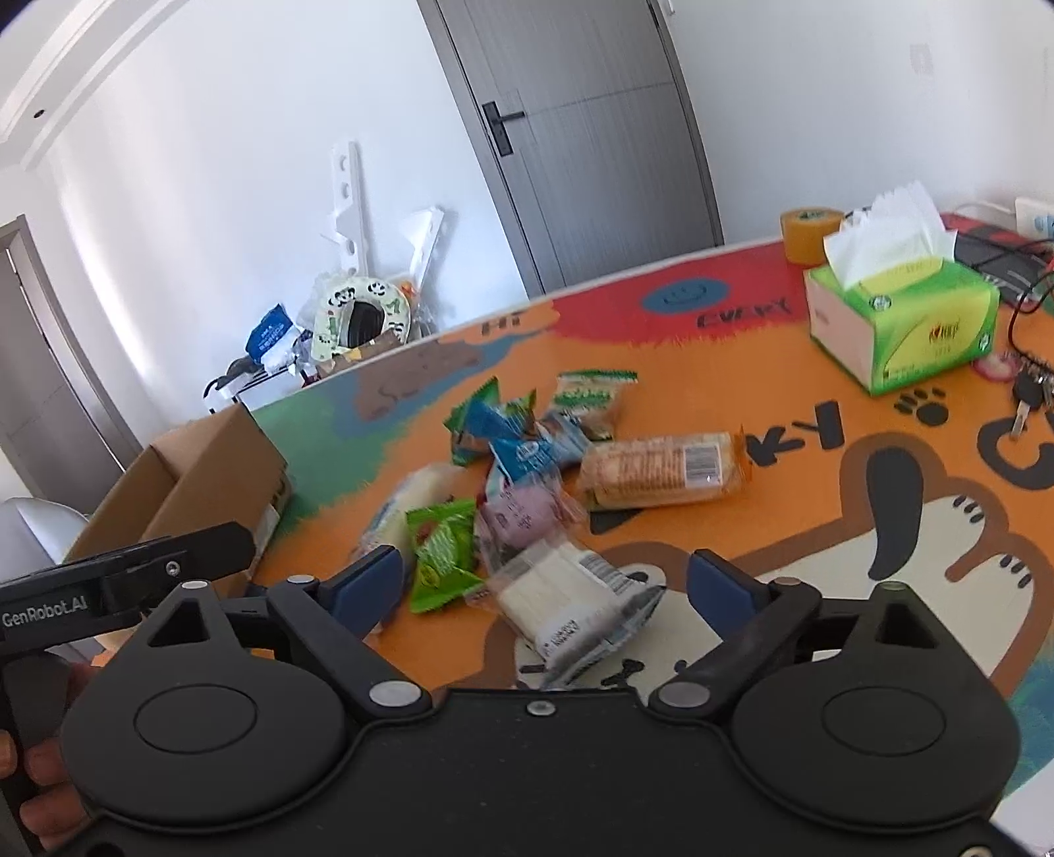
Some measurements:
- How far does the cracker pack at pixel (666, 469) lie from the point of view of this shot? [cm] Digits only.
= 26.0
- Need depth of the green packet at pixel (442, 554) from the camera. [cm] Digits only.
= 25.8
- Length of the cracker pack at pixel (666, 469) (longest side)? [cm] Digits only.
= 9.7
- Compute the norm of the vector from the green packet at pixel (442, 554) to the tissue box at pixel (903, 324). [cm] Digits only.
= 31.1
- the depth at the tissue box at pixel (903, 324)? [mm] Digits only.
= 242
